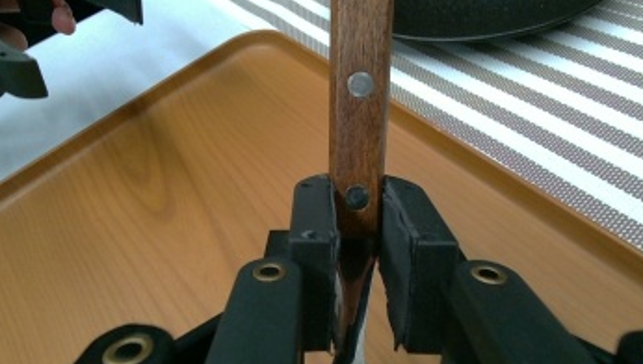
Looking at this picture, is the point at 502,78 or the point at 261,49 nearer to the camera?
the point at 502,78

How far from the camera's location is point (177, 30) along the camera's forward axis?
0.377 metres

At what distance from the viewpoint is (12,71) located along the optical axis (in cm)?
17.5

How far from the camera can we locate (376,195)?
0.289ft

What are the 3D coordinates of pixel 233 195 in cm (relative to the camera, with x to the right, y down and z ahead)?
(-5.2, 0.8, 23.7)

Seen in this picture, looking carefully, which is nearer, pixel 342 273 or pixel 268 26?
pixel 342 273

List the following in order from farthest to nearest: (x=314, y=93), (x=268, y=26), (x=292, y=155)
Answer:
(x=268, y=26) > (x=314, y=93) > (x=292, y=155)

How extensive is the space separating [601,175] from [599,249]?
0.149 feet

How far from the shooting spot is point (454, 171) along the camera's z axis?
0.212 m

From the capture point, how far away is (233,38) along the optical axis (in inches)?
12.59

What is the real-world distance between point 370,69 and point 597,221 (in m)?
0.157

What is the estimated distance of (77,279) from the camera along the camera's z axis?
226 mm

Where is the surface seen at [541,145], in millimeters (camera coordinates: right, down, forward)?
(116, -19, 214)

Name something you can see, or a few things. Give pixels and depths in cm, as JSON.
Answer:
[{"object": "wooden tray", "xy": [106, 216], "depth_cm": 24.9}, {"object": "striped placemat", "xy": [573, 114], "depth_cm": 22.2}, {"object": "fork", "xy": [361, 49], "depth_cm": 8.5}]

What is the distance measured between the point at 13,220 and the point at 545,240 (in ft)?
1.048

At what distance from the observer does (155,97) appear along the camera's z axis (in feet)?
1.007

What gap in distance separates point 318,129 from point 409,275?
18.8 centimetres

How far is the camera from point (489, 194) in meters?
0.199
